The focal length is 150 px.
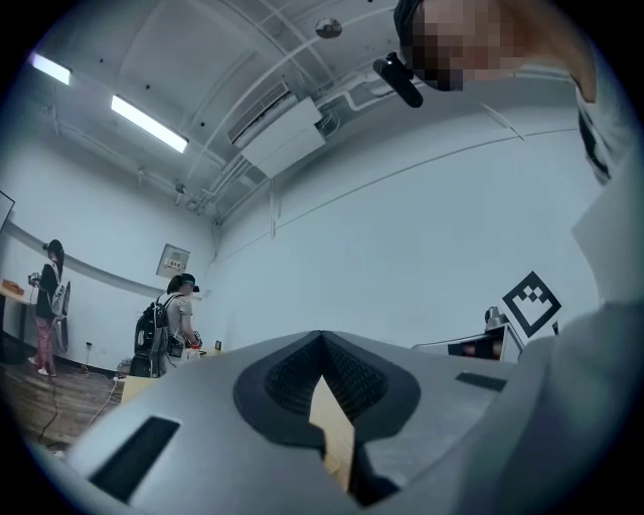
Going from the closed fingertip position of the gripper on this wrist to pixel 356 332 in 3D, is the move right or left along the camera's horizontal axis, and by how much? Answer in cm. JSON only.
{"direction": "right", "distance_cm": 21.2}

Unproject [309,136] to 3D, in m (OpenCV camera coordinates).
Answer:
(-0.130, -1.305, 1.393)

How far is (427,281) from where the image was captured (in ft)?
2.514

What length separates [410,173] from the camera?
1.033 metres

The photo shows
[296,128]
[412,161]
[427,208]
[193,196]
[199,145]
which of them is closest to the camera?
[427,208]

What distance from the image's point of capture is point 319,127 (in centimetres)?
135.9

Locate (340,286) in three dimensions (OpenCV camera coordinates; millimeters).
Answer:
(135, 211, 1054)

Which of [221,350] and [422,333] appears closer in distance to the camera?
[422,333]

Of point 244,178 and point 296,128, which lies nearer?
point 296,128

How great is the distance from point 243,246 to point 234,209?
104.3cm

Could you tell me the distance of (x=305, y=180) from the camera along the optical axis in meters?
1.779

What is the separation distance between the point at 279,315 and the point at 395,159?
175.0 cm

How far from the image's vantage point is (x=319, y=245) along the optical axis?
50.59 inches

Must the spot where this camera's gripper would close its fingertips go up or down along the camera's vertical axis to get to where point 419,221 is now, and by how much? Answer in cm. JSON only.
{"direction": "up", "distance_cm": 28.3}

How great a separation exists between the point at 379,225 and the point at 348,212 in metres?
0.307

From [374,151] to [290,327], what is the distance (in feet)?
6.051

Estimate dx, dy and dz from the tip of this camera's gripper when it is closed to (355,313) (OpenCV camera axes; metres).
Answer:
(0.212, 0.314, 0.821)

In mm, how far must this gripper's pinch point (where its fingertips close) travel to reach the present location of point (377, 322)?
869

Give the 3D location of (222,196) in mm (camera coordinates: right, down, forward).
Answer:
(-1801, -1096, 2393)

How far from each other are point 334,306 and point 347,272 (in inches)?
10.15

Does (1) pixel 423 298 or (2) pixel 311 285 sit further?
(2) pixel 311 285

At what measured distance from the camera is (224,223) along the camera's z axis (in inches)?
110.60

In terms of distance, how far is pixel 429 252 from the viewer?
0.806 metres

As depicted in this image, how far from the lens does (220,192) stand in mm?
2224

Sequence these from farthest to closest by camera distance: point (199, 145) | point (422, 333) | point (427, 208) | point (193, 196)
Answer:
point (193, 196)
point (199, 145)
point (427, 208)
point (422, 333)

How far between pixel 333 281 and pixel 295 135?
155.8 cm

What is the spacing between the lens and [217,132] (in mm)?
1518
